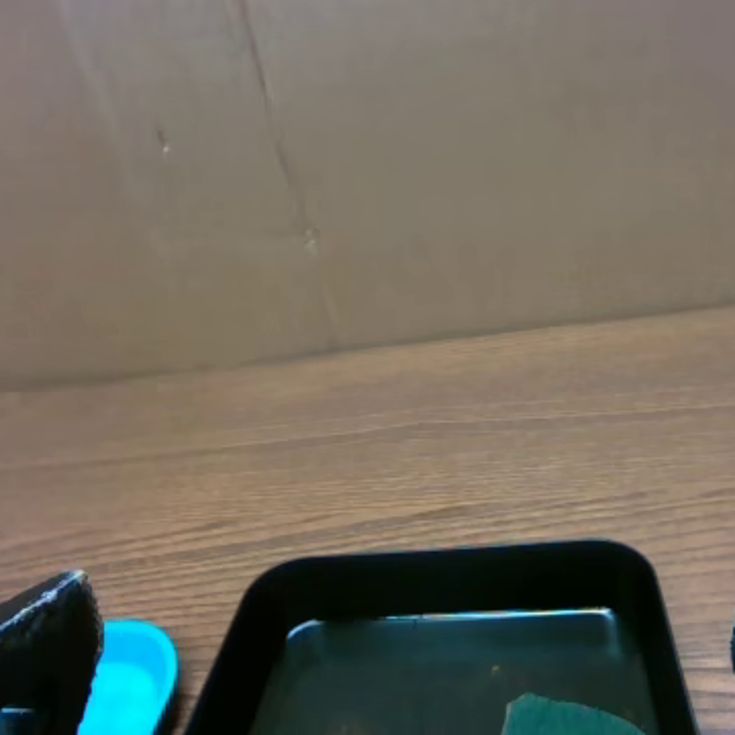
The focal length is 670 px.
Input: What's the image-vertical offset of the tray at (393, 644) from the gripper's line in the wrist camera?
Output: 184 mm down in the wrist view.
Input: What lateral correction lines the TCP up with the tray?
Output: Maybe 10 mm left.
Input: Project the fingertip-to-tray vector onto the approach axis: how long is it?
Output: Approximately 162 mm.
